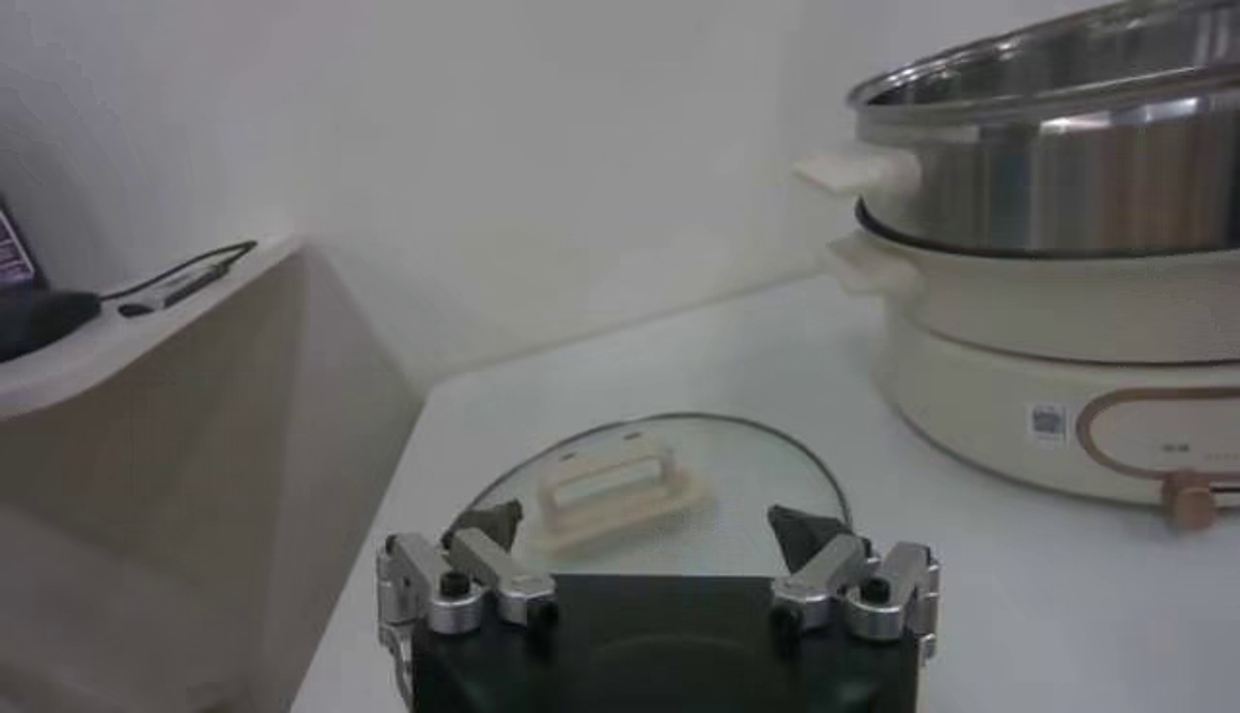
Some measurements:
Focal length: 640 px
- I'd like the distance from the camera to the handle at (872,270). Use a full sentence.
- Along the camera's viewing axis, the handle at (872,270) is 14.7 inches out.
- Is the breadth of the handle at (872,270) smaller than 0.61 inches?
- no
